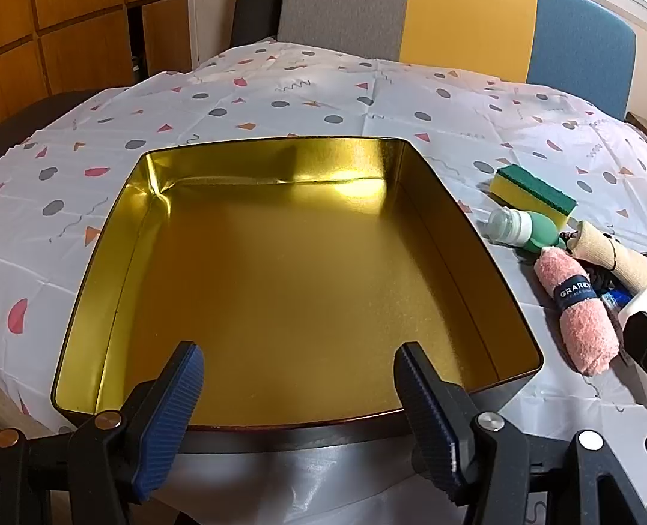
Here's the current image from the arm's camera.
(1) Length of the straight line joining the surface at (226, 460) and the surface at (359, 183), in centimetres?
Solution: 30.1
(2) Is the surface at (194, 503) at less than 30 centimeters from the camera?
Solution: Yes.
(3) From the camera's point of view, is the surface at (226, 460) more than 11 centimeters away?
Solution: Yes.
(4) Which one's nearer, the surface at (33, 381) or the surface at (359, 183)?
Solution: surface at (33, 381)
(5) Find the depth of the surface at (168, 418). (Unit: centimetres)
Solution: 8.0
